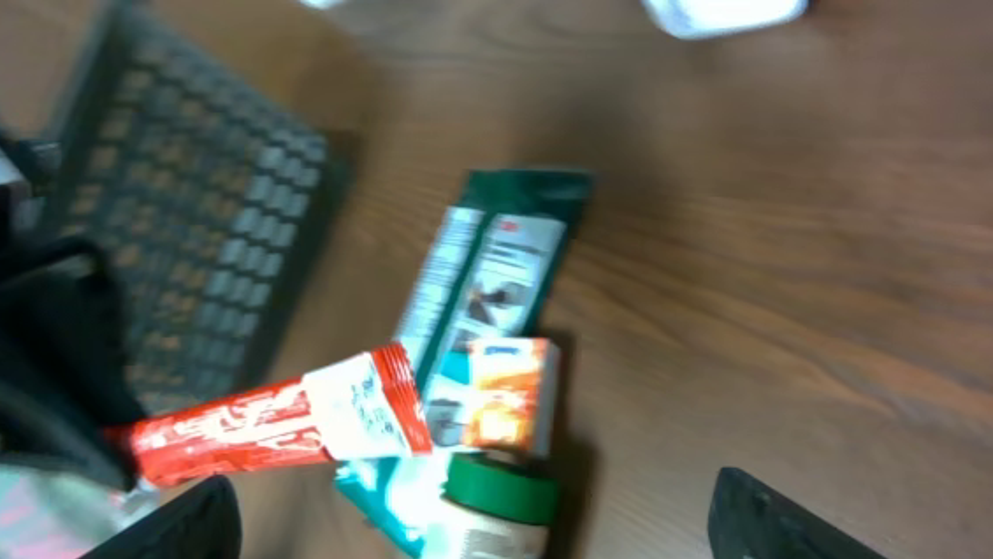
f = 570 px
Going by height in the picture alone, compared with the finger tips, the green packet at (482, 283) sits higher.
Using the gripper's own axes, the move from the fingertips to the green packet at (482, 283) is 11 mm to the right, 88 mm down and 332 mm forward.
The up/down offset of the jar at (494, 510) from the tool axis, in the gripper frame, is 152 mm down.
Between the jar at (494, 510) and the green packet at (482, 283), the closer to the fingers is the jar.
